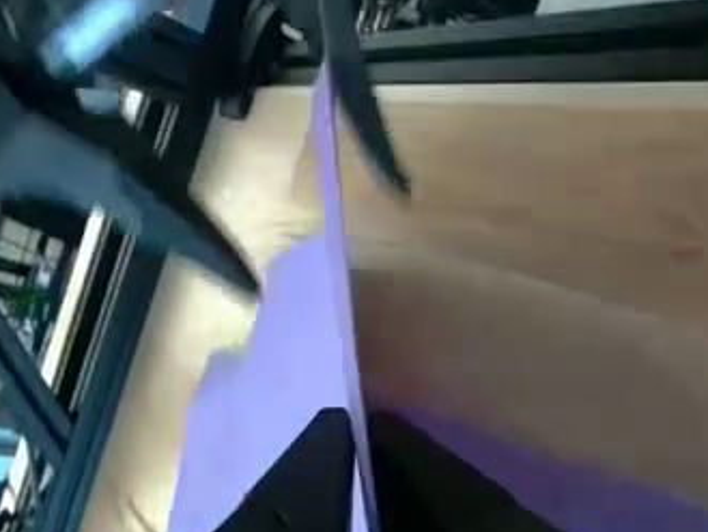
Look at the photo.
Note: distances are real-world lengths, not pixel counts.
Operator: How far are the spot at pixel (530,494) and the spot at pixel (317,14) from each other?
Robot: Approximately 5.0 inches
Operator: Say the depth of the spot at pixel (530,494).
Robot: Approximately 6.8 inches
Operator: How far away does the spot at pixel (526,220) sit from the point where this was shot?
Robot: Approximately 7.9 inches
